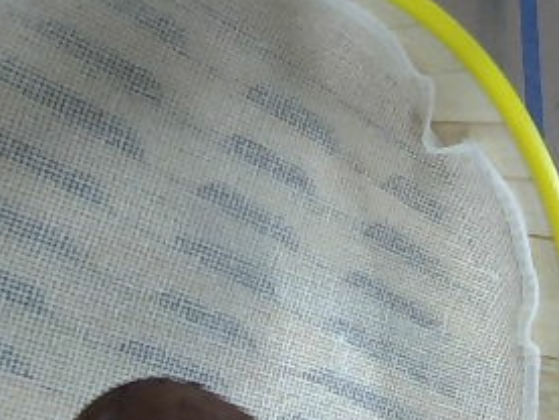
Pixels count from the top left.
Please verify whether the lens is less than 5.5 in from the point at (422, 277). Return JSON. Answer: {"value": false}
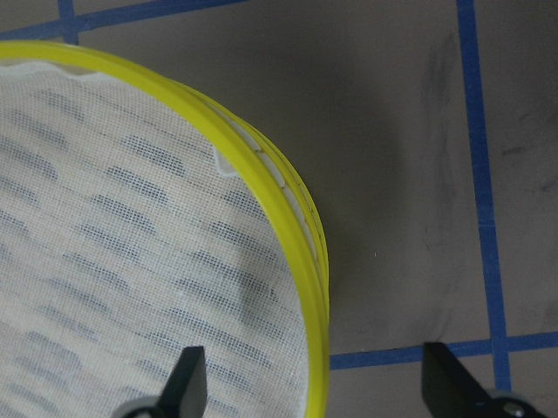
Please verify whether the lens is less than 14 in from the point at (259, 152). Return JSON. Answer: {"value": true}
